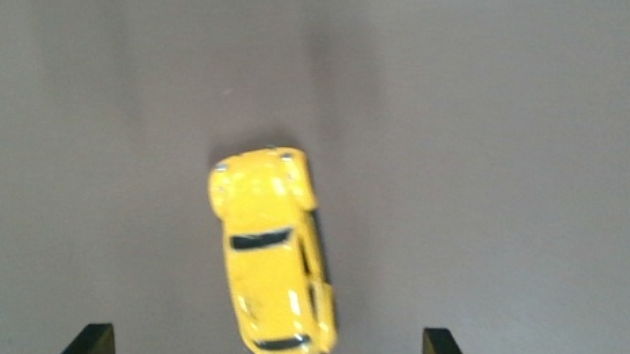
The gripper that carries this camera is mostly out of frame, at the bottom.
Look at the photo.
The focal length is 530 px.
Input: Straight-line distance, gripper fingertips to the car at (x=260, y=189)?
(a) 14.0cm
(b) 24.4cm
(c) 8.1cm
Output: (c)
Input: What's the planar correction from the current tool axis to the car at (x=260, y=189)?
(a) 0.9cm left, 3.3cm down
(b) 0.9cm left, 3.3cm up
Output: (b)
